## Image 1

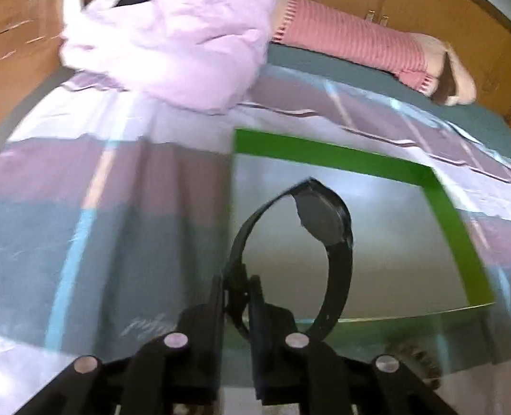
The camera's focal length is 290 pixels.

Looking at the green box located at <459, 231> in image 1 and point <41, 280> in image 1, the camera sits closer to point <41, 280> in image 1.
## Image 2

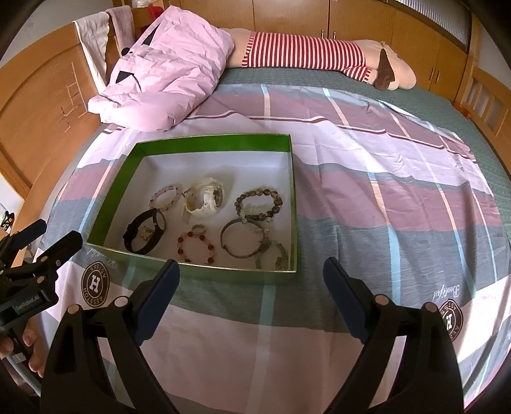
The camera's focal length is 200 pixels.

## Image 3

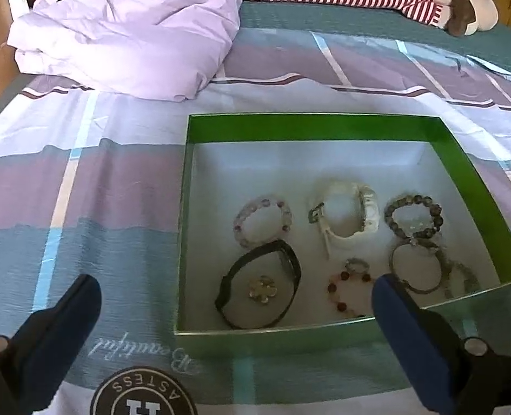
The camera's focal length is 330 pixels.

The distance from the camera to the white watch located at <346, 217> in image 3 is 31 cm.
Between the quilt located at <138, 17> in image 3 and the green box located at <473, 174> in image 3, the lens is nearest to the green box.
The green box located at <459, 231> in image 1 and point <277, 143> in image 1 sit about 24 cm from each other.
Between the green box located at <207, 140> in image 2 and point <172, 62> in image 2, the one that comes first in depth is the green box located at <207, 140> in image 2.
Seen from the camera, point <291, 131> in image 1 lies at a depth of 45 cm.
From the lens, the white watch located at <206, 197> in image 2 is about 27 cm away.
